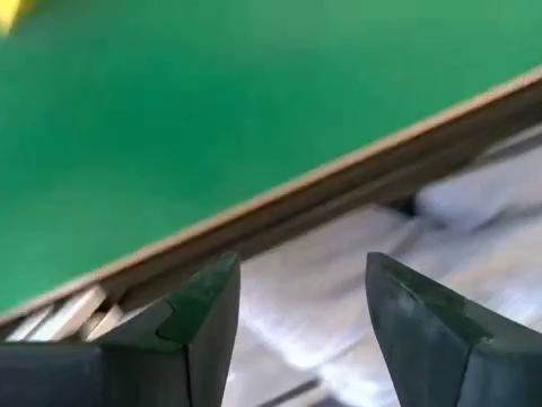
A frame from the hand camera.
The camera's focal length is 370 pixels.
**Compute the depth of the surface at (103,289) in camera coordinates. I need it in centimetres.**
Somewhere near 13.9cm.

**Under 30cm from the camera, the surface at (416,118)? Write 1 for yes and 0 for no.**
1

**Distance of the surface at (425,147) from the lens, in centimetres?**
It's about 14.8cm away.

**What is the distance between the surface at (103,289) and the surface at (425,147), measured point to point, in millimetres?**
It comes to 138mm.

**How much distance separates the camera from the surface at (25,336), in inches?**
5.2in.

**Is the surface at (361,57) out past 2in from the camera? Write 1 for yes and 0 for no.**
1

